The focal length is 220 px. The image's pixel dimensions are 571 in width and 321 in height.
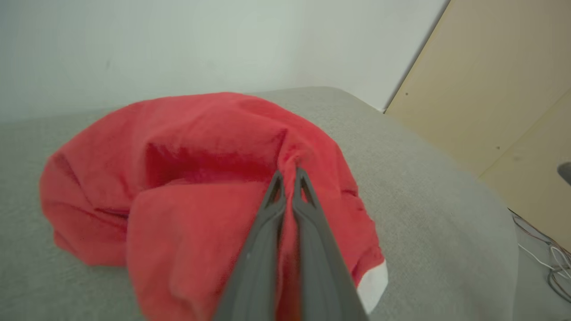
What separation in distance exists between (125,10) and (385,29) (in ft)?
2.769

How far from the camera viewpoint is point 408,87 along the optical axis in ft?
3.560

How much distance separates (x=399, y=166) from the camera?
0.386 meters

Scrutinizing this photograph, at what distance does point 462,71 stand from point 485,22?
19.0 centimetres

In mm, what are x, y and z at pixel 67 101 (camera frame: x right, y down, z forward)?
(-367, -114, 342)

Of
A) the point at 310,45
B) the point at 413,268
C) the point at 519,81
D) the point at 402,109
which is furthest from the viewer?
the point at 402,109

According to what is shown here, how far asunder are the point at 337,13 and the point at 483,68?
0.718 meters

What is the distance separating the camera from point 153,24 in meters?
0.361

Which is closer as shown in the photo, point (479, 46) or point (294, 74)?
point (294, 74)

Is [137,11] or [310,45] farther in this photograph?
[310,45]

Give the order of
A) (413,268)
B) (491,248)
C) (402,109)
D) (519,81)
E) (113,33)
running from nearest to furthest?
(413,268), (491,248), (113,33), (519,81), (402,109)

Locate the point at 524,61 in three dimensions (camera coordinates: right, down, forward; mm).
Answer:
(894, -409, 756)

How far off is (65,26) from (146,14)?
0.386ft

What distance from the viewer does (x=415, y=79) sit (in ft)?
3.455

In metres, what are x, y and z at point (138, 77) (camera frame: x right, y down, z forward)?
(-0.277, -0.173, 0.393)

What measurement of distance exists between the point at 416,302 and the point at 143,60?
1.761ft

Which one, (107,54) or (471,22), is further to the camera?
(471,22)

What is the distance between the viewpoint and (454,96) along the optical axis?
3.158 feet

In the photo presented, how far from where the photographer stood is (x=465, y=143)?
996 mm

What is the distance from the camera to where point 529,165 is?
84.4 centimetres

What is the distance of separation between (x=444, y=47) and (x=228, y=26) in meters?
0.986

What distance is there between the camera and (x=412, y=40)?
1.008 meters

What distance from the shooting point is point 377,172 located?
1.150 feet
